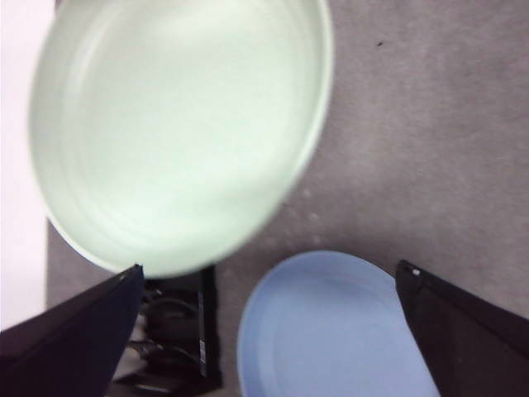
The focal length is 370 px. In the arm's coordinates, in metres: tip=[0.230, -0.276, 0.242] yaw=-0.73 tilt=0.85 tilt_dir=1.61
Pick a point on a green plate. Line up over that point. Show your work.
Green plate: at (182, 124)
Spot straight below the gripper: (273, 289)
Offset right in the image ≈ -0.106 m
Offset up in the image ≈ 0.102 m
Image right, in the arm's axes = (cos(yaw), sin(yaw)) = (cos(-0.73), sin(-0.73)) = (0.745, -0.667)
Image up, in the arm's axes = (-sin(yaw), cos(yaw)) = (0.667, 0.745)
Move = offset right × image right + offset up × image up = -0.106 × (0.745, -0.667) + 0.102 × (0.667, 0.745) = (-0.011, 0.147) m
New position = tip + move = (0.230, -0.276) + (-0.011, 0.147) = (0.219, -0.129) m
Distance to move = √((-0.011)² + 0.147²) = 0.147 m
Lined up to begin with (within 0.02 m)? 0.147 ≥ 0.02, so no
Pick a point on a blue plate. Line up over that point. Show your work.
Blue plate: at (330, 332)
Spot straight below the gripper: (273, 289)
Offset right in the image ≈ 0.033 m
Offset up in the image ≈ -0.008 m
Image right, in the arm's axes = (cos(yaw), sin(yaw)) = (cos(-0.73), sin(-0.73)) = (0.745, -0.667)
Image up, in the arm's axes = (-sin(yaw), cos(yaw)) = (0.667, 0.745)
Move = offset right × image right + offset up × image up = 0.033 × (0.745, -0.667) + (-0.008) × (0.667, 0.745) = (0.019, -0.028) m
New position = tip + move = (0.230, -0.276) + (0.019, -0.028) = (0.249, -0.304) m
Distance to move = √(0.019² + (-0.028)²) = 0.034 m
Lined up to begin with (within 0.02 m)? 0.034 ≥ 0.02, so no
